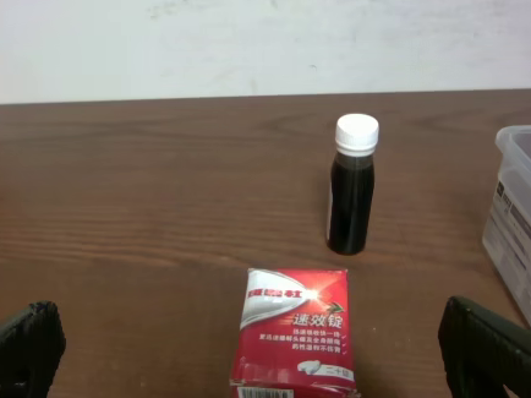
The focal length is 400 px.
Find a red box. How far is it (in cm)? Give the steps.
Location: (294, 354)
Opposite edges: (241, 333), (349, 333)
Size in pixels = 349 − 241 = 108 px
Actual size ≈ 5.6 cm
Distance from the camera = focal length × actual size ÷ size in pixels = 400 × 5.6 ÷ 108 = 20.7 cm
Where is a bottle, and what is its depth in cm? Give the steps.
Location: (351, 169)
Opposite edges: (331, 182), (373, 186)
Size in pixels = √((373 − 331)² + (186 − 182)²) = 42 px
Actual size ≈ 3.1 cm
Distance from the camera = focal length × actual size ÷ size in pixels = 400 × 3.1 ÷ 42 = 29.5 cm
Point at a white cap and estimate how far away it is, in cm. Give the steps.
Location: (356, 126)
Opposite edges: (335, 135), (377, 135)
Size in pixels = 377 − 335 = 42 px
Actual size ≈ 2.8 cm
Distance from the camera = focal length × actual size ÷ size in pixels = 400 × 2.8 ÷ 42 = 26.7 cm
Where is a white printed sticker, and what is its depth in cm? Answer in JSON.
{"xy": [530, 268], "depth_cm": 26.3}
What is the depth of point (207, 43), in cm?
55.7
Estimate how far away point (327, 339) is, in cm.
20.3
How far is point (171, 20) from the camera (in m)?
0.544
